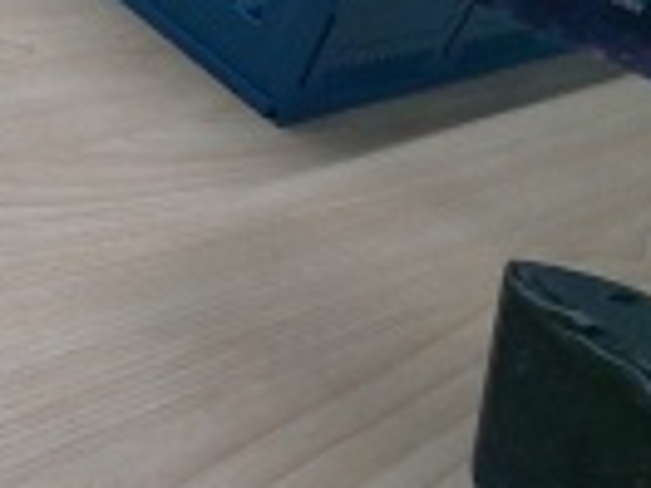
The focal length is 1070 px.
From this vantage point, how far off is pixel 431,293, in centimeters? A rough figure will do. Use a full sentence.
Pixel 431,293 is at a depth of 32 centimeters.

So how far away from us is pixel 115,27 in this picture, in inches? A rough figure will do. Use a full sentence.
The estimated depth of pixel 115,27 from the camera is 15 inches.

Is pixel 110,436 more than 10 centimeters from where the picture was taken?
yes

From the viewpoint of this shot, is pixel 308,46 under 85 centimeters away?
yes

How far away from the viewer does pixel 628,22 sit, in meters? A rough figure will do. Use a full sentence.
Pixel 628,22 is at a depth of 0.25 meters.

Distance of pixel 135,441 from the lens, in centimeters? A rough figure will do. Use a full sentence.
From the lens, pixel 135,441 is about 22 centimeters away.

